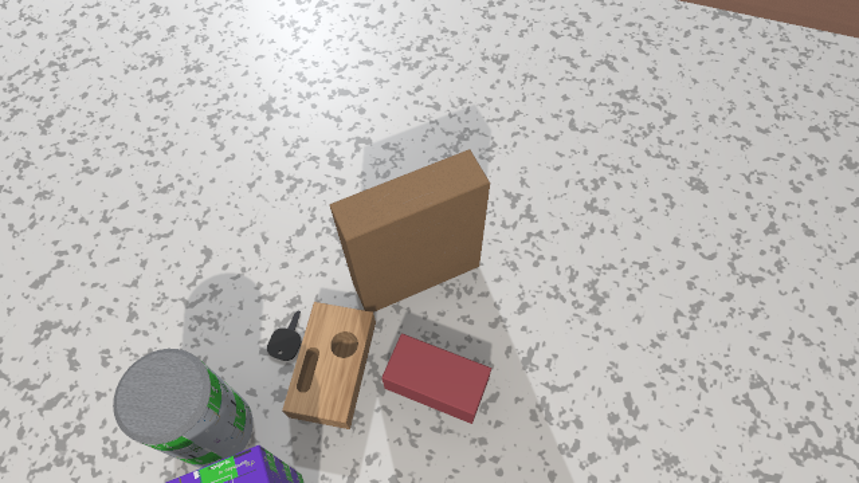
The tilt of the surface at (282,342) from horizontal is 0°.
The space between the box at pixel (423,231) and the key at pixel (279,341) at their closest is 2.1 in.
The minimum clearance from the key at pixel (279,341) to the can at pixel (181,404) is 1.7 in.
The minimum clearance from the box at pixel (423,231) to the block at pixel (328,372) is 0.2 in.
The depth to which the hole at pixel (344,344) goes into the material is 0.9 in.
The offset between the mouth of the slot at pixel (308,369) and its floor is 0.7 in.
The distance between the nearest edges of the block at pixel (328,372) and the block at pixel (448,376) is 0.8 in.
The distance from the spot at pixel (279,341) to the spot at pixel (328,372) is 2.6 in.
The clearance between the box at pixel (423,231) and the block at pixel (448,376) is 1.6 in.
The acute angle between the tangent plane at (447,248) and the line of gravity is 0°.
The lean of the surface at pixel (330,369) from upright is 90°.
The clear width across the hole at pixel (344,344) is 0.9 in.
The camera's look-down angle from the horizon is 63°.
